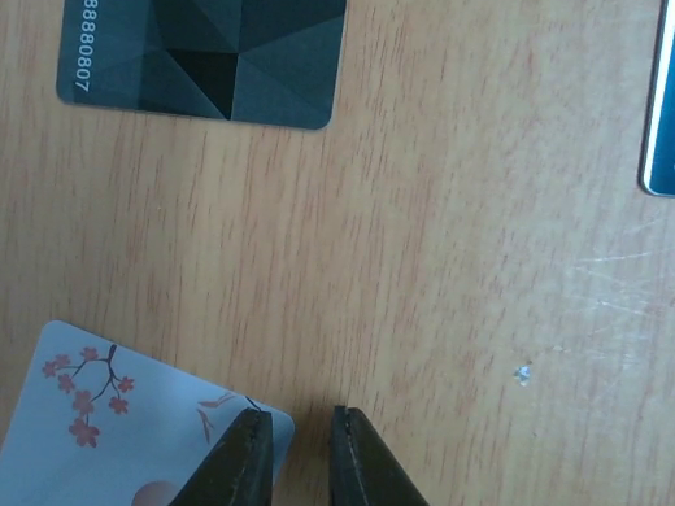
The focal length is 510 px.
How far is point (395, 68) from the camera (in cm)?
9.4
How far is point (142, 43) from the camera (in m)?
0.097
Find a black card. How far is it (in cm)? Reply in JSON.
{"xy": [227, 34], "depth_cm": 9.6}
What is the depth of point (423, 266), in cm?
9.5
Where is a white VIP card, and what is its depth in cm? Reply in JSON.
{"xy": [112, 430], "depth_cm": 10.2}
